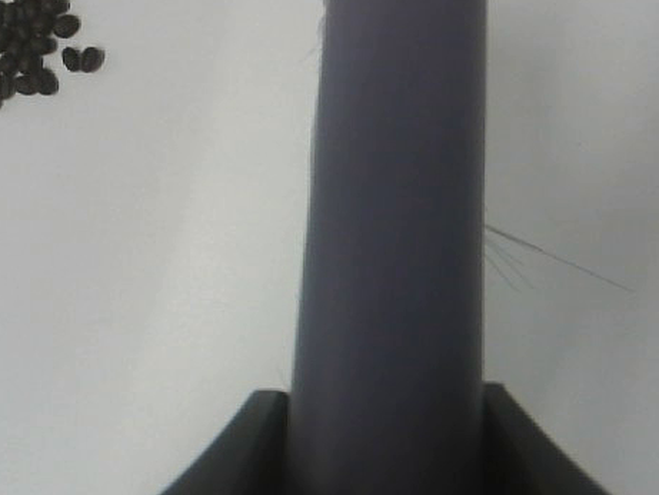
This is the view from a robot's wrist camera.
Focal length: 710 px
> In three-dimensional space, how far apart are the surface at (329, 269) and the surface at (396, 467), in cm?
2.8 cm.
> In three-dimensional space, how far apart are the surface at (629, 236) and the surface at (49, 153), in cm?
23.4 cm.
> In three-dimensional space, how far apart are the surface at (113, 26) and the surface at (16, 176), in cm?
7.2 cm.
